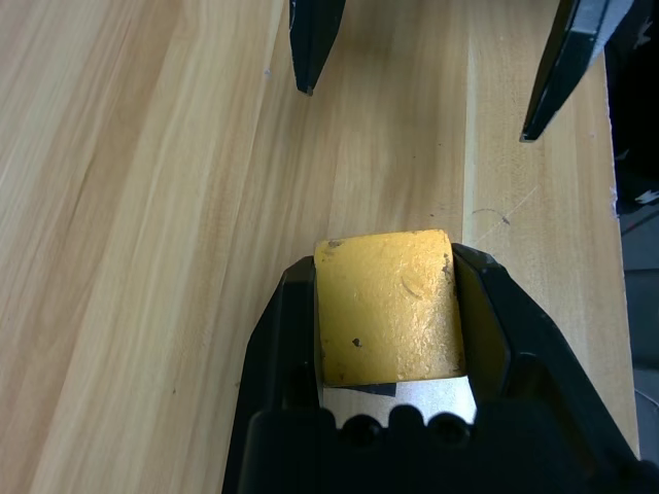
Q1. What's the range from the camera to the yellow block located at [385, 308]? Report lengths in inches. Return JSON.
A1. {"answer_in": 4.6}

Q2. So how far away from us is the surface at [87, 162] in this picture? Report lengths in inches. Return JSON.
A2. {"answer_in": 10.4}

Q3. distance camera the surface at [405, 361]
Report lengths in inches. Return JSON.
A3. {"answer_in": 4.5}

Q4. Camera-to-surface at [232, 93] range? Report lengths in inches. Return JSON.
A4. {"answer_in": 10.8}

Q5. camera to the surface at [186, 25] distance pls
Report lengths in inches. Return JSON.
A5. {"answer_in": 11.3}

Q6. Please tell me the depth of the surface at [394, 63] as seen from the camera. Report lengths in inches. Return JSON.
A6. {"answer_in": 10.9}

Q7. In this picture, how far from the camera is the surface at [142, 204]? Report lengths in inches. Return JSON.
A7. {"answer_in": 10.1}

